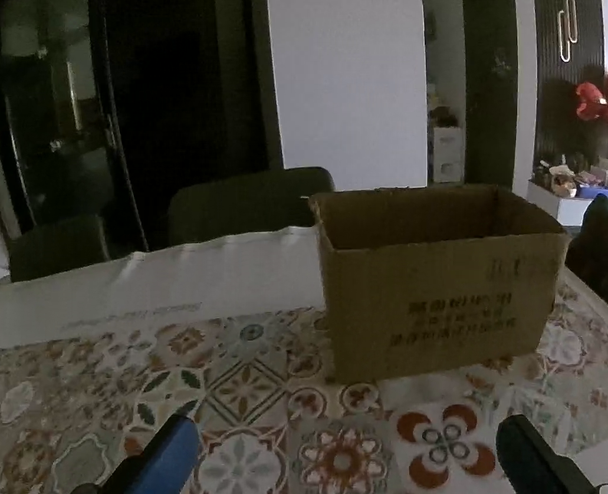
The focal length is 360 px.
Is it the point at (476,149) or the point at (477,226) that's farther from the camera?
The point at (476,149) is further away.
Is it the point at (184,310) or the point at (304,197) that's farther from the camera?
The point at (304,197) is further away.
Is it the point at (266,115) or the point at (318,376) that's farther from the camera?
The point at (266,115) is further away.
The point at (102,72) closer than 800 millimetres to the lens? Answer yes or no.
No.
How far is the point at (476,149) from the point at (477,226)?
Approximately 3154 millimetres.
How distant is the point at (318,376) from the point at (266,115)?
Somewhere around 1213 millimetres.
